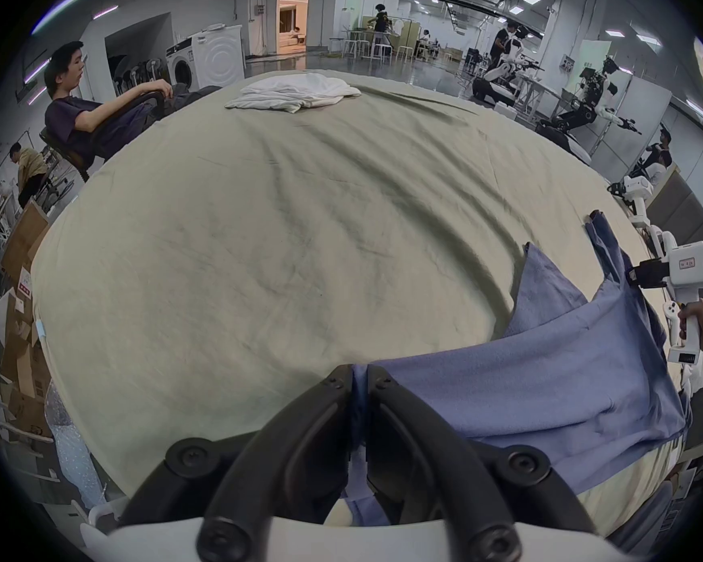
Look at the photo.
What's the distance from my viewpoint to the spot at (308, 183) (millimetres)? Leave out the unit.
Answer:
238
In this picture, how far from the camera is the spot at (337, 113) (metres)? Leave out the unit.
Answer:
0.356
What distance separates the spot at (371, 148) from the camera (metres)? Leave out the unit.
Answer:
0.285
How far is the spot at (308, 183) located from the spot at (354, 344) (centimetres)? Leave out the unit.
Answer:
18.0
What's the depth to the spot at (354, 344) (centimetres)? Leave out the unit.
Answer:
15.7
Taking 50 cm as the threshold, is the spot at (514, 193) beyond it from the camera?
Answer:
no
